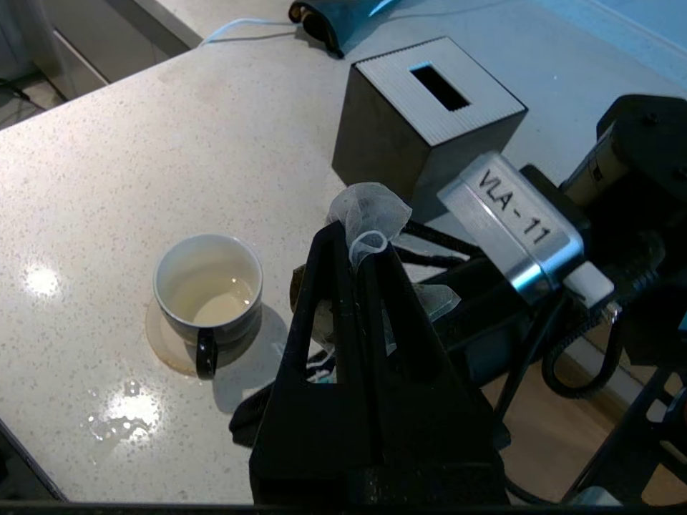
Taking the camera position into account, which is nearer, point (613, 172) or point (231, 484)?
point (613, 172)

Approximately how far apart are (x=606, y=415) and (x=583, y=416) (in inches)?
3.02

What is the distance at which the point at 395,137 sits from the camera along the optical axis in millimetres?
456

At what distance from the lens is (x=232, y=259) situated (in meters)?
0.412

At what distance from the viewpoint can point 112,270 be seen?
1.537ft

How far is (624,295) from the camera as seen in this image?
0.185 m

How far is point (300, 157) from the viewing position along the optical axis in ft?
1.947

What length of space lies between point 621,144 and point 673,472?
0.482m

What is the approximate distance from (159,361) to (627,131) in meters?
0.401

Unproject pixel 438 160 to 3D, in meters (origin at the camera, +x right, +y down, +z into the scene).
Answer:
(0.087, -0.092, 0.448)

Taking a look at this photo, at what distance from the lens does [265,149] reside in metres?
0.591

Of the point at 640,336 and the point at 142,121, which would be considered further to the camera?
the point at 142,121

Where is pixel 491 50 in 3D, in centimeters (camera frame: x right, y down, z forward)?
(24.5, -34.7, 80.0)

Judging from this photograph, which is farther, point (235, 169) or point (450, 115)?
point (235, 169)

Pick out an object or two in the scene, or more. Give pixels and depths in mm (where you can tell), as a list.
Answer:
- little pale yellowish water (221, 304)
- black tissue box (425, 107): 449 mm
- tea bag (371, 207)

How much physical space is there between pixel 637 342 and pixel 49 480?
1.384 feet

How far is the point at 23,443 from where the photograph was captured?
0.371 m

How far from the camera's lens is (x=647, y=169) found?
0.188 metres
